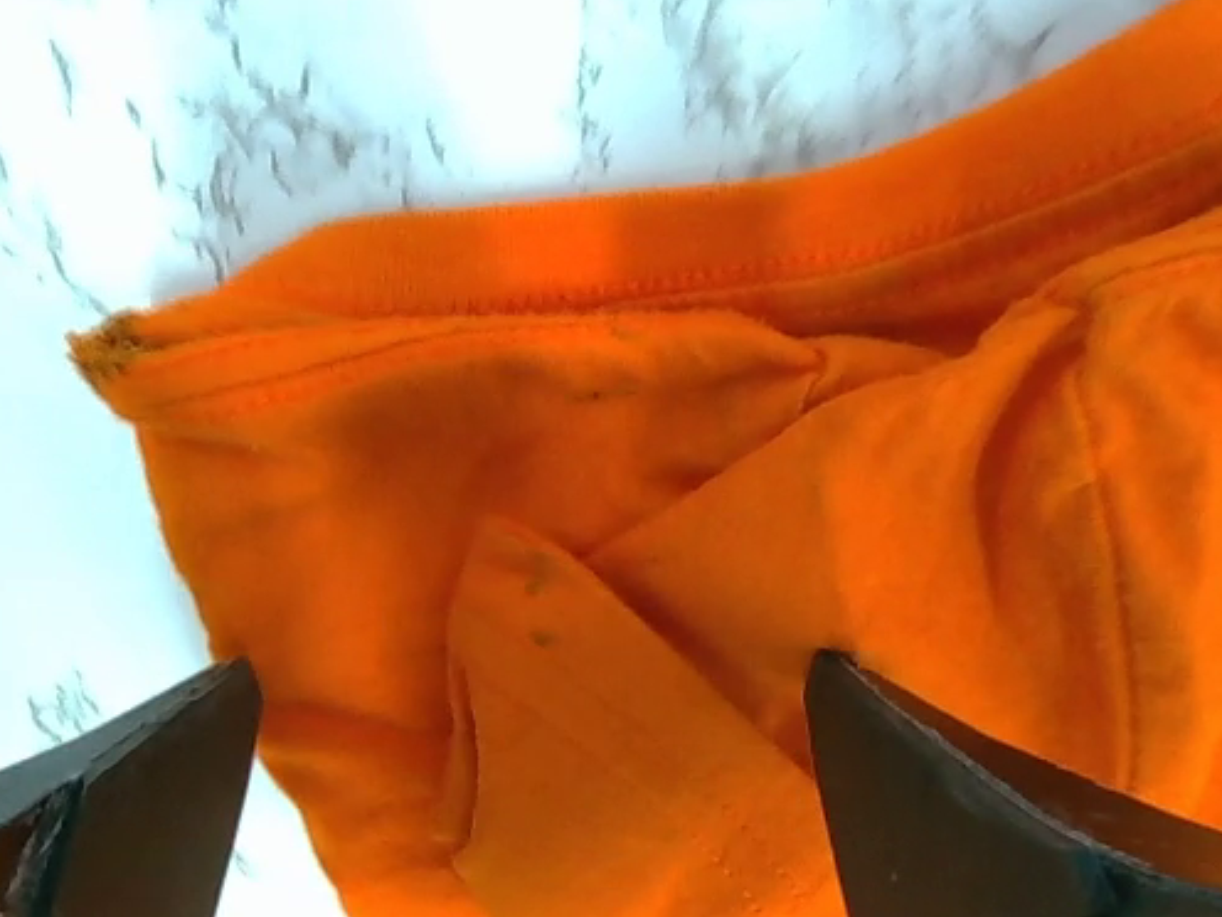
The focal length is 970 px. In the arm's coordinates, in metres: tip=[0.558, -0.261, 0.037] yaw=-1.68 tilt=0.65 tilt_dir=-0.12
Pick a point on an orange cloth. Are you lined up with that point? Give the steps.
Orange cloth: at (720, 580)
Where the gripper would land if lowered straight down: (527, 676)
Offset right in the picture ≈ 0.027 m
Offset up in the picture ≈ 0.016 m
Picture right, in the arm's axes = (cos(yaw), sin(yaw)) = (cos(-1.68), sin(-1.68)) = (-0.109, -0.994)
Picture up, in the arm's axes = (-sin(yaw), cos(yaw)) = (0.994, -0.109)
Move = offset right × picture right + offset up × picture up = 0.027 × (-0.109, -0.994) + 0.016 × (0.994, -0.109) = (0.013, -0.029) m
New position = tip + move = (0.558, -0.261) + (0.013, -0.029) = (0.571, -0.290) m
Distance to move = √(0.013² + (-0.029)²) = 0.032 m
Lined up (within 0.02 m)? 0.032 ≥ 0.02, so no
